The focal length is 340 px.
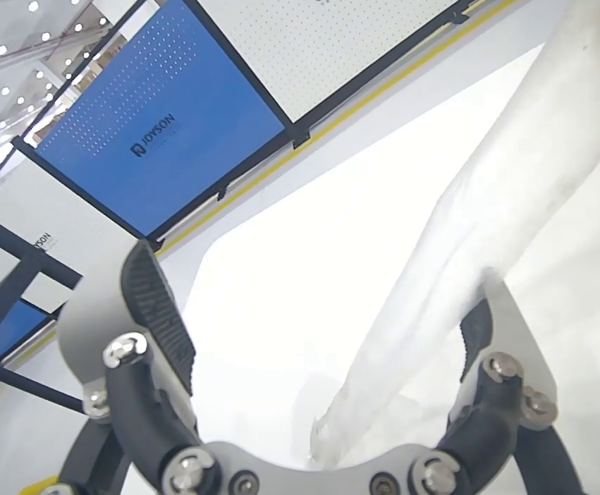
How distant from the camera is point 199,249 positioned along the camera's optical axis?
2.123 meters

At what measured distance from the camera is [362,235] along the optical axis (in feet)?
0.883

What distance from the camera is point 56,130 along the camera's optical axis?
2.032 metres

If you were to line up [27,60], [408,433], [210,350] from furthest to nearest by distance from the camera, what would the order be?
[27,60], [210,350], [408,433]

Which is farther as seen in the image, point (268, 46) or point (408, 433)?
point (268, 46)

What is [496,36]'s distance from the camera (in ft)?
5.090

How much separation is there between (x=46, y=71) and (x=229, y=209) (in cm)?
514.2

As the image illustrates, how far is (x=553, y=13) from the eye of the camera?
137.3cm

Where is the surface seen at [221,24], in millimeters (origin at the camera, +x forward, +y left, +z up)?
(1840, 433, 1229)

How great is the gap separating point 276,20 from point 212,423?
2120 millimetres

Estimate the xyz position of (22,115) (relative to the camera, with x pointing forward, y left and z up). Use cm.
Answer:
(512.3, 428.4, 204.1)

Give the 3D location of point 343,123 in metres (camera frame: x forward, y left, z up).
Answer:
(1.988, -0.260, 0.733)

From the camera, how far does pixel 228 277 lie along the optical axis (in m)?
0.366

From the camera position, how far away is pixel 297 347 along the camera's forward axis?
0.781 ft

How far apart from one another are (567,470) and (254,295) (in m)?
0.266

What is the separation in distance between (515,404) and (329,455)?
13.4 cm

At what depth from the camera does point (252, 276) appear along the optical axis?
337 mm

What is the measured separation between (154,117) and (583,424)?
2331mm

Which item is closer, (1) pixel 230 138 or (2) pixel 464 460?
(2) pixel 464 460

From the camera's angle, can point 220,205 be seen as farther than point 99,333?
Yes

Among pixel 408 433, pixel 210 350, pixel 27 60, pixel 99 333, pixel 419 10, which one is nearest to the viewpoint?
pixel 99 333

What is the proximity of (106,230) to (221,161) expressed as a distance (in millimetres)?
996

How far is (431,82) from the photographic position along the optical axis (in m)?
1.650
